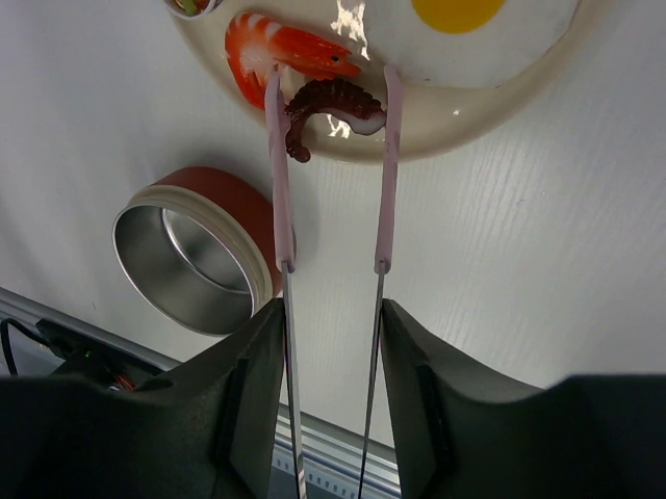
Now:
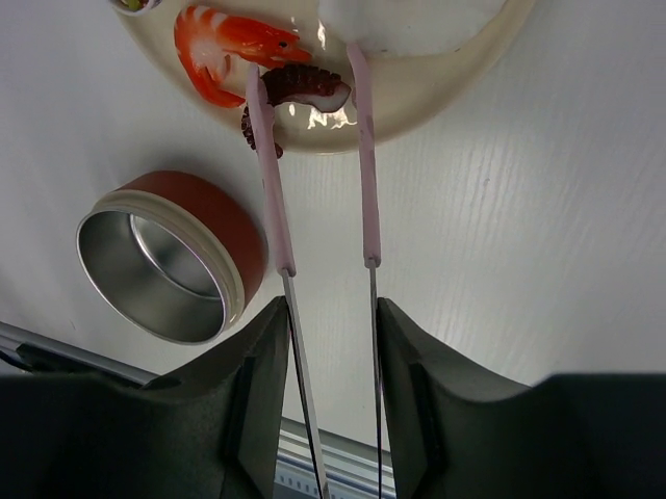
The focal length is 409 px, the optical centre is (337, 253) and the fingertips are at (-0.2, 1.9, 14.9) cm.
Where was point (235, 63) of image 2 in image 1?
[283, 72]
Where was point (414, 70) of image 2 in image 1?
[453, 99]
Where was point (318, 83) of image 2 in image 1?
[358, 105]
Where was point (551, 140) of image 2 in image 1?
[588, 171]
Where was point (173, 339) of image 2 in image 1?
[196, 329]
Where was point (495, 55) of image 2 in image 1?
[537, 94]
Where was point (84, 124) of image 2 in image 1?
[125, 118]
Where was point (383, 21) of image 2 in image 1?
[430, 50]
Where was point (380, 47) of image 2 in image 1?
[423, 75]
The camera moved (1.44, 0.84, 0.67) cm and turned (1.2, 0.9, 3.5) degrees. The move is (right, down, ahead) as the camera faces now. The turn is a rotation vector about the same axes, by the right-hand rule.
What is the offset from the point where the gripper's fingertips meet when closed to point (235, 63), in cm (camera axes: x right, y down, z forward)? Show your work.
Same point in image 1: (283, 72)
Lens distortion: small
With the camera's turn undone = (283, 72) rotated by (-1.2, -0.9, -3.5) degrees = (266, 86)
Shift in x = 266 - 235 = 31 px
Pixels from centre = 266 - 337 = -71 px
Depth = (focal length * move right - pixels from centre * move ahead) / shift = (409 * 1.44 - (-71) * 0.67) / 31 = (588.96 - (-47.57)) / 31 = 636.53 / 31 = 20.5 cm
Right of the camera = (x - centre x) * depth / focal length = (235 - 337) * 20.5 / 409 = -5.1 cm
Down from the camera = (y - centre y) * depth / focal length = (63 - 253) * 20.5 / 409 = -9.5 cm
Offset = (right, down, depth) - fingertips = (-5.1, -9.5, 20.5) - (-0.2, 1.9, 14.9) = (-4.9, -11.4, 5.6) cm
If I closed now, would that point be between the fingertips? no
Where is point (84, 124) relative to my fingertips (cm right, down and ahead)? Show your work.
Same point in image 1: (125, 118)
Lens distortion: small
With the camera's turn undone = (125, 118) rotated by (-1.2, -0.9, -3.5) degrees = (111, 140)
Shift in x = 111 - 84 = 27 px
Pixels from centre = 111 - 337 = -226 px
Depth = (focal length * move right - pixels from centre * move ahead) / shift = (409 * 1.44 - (-226) * 0.67) / 27 = (588.96 - (-151.42)) / 27 = 740.38 / 27 = 27.4 cm
Right of the camera ~ -17.2 cm
Down from the camera ~ -8.8 cm
Offset = (right, down, depth) - fingertips = (-17.2, -8.8, 27.4) - (-0.2, 1.9, 14.9) = (-17.0, -10.7, 12.5) cm
If I closed now, would that point be between the fingertips? no
